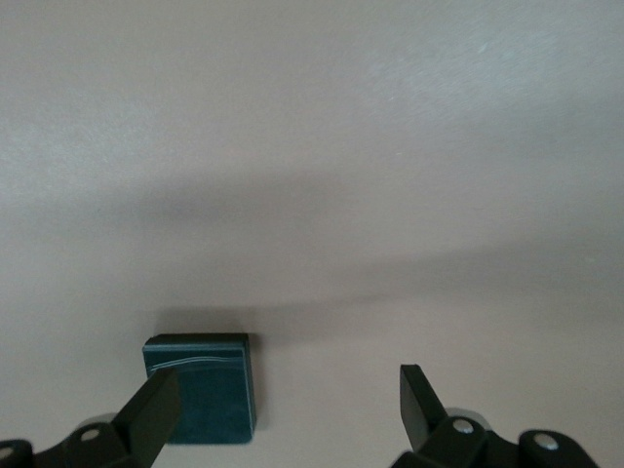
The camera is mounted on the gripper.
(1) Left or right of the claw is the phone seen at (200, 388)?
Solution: left
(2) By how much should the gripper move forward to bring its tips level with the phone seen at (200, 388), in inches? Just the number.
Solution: 4
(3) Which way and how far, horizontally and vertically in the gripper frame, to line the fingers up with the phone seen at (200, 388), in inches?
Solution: left by 3, then down by 2
